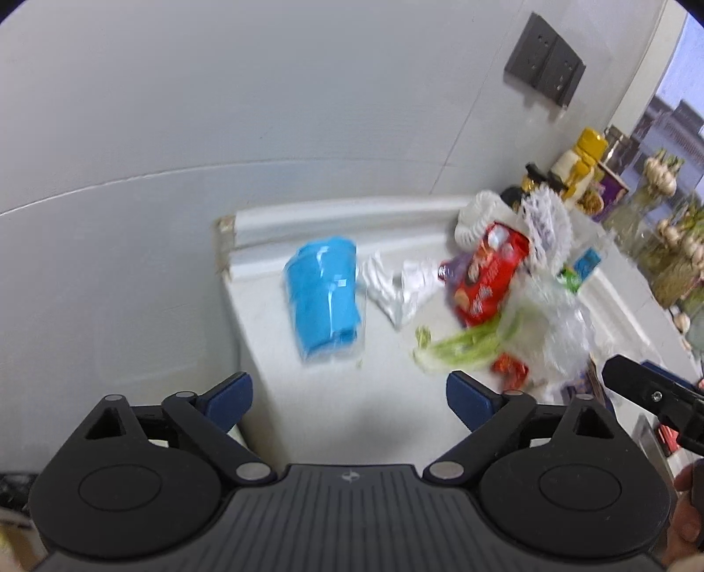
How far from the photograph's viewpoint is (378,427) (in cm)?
23.7

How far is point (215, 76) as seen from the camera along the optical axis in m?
0.16

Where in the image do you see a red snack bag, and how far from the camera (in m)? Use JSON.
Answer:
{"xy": [486, 277], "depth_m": 0.287}

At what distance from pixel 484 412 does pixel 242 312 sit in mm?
218

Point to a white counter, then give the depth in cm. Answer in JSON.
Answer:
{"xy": [317, 409], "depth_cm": 23.1}

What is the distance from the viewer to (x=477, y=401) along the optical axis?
109mm

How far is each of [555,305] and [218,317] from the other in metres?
0.34

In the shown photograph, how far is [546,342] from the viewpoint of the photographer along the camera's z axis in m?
0.24

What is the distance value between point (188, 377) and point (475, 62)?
518mm

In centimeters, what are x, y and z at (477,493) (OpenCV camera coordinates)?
(2.5, 4.1, 5.4)

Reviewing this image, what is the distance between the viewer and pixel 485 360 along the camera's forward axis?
0.994ft

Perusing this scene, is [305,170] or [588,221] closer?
[305,170]

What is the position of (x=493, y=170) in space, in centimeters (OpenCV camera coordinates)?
(19.3, -17.6, 40.2)

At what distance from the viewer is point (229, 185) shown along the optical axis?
233mm

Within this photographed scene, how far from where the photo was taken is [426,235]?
413 millimetres

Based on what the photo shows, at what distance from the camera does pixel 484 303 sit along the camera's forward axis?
0.29 metres

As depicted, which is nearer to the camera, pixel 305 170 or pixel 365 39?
pixel 365 39

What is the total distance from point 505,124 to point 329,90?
0.827ft

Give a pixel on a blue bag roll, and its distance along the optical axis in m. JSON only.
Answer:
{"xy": [324, 304], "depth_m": 0.239}
